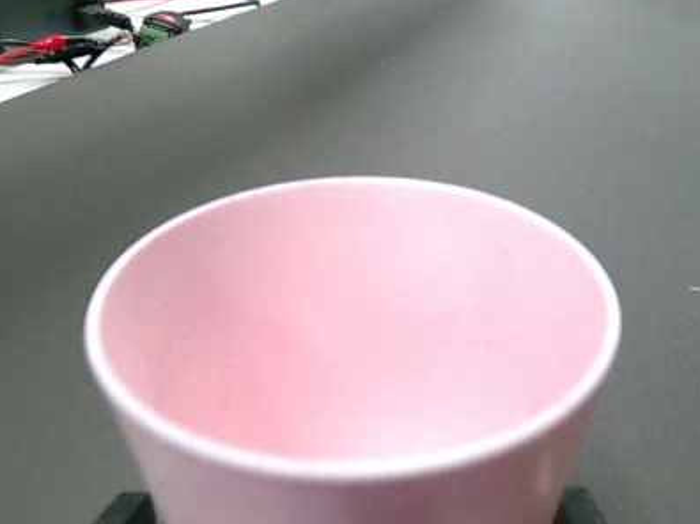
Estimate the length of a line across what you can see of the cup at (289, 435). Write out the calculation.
True span ≈ 5.7 cm
Edge pixels: (124, 435), (582, 435)
Span in pixels = 582 - 124 = 458 px
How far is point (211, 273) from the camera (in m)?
0.12
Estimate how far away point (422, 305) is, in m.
0.14
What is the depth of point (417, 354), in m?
0.15
